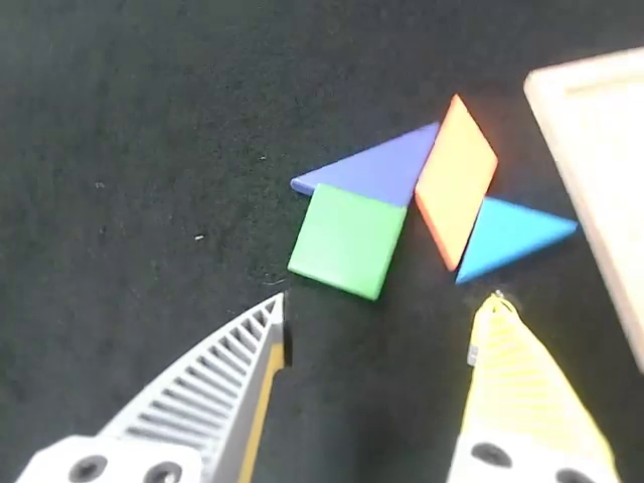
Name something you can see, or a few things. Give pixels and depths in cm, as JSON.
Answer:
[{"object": "green square", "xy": [347, 243], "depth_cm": 16.3}]

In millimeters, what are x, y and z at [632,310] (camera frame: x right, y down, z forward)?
(108, 25, 154)

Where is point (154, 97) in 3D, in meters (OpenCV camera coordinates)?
(-0.073, -0.065, 0.215)

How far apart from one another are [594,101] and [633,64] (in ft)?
0.09

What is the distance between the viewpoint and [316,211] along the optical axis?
16.7 centimetres

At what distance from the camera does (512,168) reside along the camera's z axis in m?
0.18

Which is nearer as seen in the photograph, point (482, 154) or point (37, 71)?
point (482, 154)

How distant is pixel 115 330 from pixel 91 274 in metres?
0.03

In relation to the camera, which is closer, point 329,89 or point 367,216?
point 367,216

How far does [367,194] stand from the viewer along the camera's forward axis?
0.17 metres

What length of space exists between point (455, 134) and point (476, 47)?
5.5cm

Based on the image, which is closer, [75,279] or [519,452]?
[519,452]

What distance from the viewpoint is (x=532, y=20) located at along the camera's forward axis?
0.21 metres

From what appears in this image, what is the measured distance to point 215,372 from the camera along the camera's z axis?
10.2cm

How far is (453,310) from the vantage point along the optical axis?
0.533 feet

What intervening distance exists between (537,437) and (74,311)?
16.0cm

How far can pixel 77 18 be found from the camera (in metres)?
0.24

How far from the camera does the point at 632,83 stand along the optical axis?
0.19 meters
